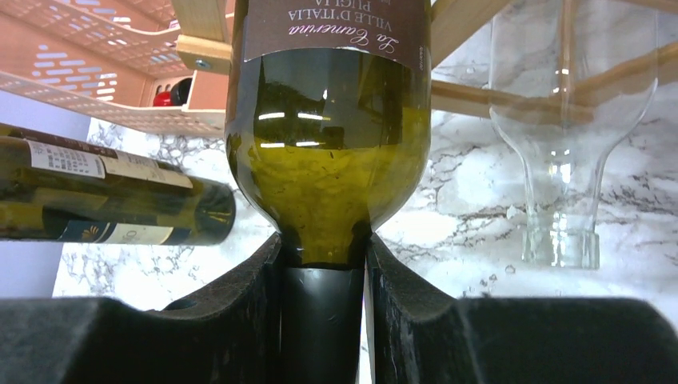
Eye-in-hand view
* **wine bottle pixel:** <328, 160>
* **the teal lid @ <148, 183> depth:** teal lid not found
